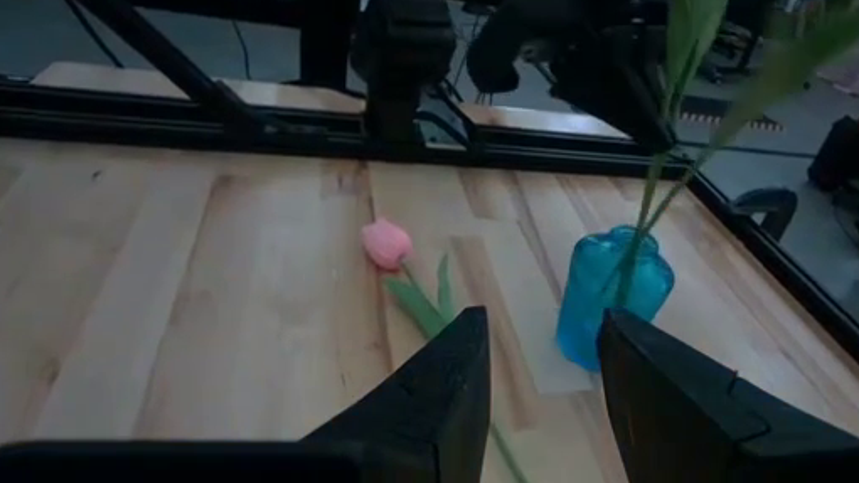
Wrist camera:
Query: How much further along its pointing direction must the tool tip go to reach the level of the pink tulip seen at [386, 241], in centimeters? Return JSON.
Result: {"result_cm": 30.6}
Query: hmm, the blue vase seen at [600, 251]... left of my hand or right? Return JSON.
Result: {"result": "right"}
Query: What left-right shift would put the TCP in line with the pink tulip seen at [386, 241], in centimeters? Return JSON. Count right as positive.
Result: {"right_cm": -9.9}
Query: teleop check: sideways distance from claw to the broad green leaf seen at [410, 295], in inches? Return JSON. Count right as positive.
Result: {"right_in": -3.0}
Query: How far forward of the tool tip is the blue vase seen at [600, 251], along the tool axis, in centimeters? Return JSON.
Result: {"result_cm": 25.1}
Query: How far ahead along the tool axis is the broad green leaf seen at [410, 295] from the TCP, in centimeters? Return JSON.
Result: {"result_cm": 27.0}
